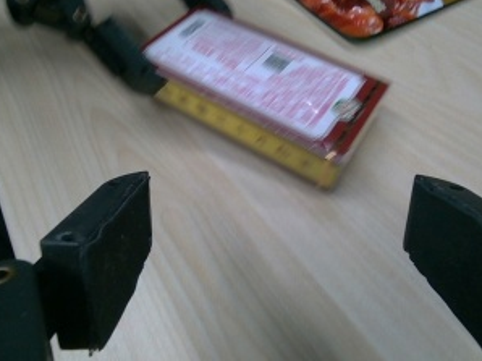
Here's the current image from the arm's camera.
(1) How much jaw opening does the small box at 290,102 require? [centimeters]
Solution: My estimate is 5.8 centimeters.
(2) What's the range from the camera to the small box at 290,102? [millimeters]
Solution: Roughly 163 millimeters.
